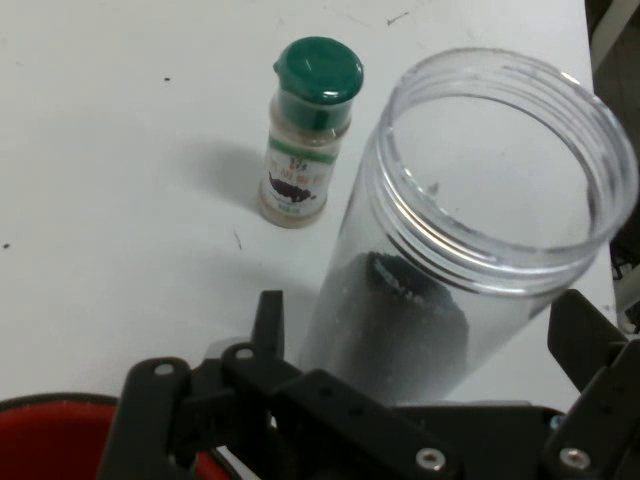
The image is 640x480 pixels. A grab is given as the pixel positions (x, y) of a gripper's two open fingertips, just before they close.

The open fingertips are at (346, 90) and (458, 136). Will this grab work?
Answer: No

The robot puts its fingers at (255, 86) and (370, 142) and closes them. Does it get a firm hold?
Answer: Yes

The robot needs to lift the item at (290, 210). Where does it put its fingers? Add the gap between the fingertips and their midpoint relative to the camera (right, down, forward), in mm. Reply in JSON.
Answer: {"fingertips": [[245, 102], [376, 127]], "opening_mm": 61, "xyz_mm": [-4, -57, 279]}

